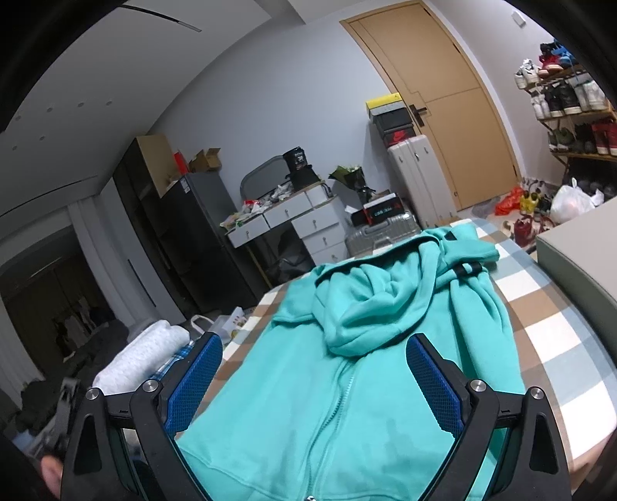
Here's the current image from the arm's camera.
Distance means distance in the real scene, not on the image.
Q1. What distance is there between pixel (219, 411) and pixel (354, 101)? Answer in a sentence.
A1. Pixel (219, 411) and pixel (354, 101) sit about 194.8 cm from each other.

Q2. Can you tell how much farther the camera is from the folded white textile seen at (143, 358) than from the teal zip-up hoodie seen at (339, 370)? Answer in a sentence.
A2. Measured from the camera, the folded white textile seen at (143, 358) sits behind the teal zip-up hoodie seen at (339, 370) by 6.2 cm.

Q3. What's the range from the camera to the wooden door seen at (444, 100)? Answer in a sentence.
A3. As far as I can tell, the wooden door seen at (444, 100) is 131.1 cm from the camera.

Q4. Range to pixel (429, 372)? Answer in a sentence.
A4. Pixel (429, 372) lies at roughly 7.9 cm from the camera.

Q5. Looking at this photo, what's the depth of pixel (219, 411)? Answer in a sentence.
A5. Along the camera's viewing axis, pixel (219, 411) is 25.9 cm out.

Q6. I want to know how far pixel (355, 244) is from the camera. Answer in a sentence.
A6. The camera is separated from pixel (355, 244) by 131.6 cm.

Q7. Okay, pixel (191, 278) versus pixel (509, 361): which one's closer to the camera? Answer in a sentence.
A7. Out of pixel (191, 278) and pixel (509, 361), closest to the camera is pixel (509, 361).

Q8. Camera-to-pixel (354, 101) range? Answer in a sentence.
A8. The scene depth at pixel (354, 101) is 148.6 cm.

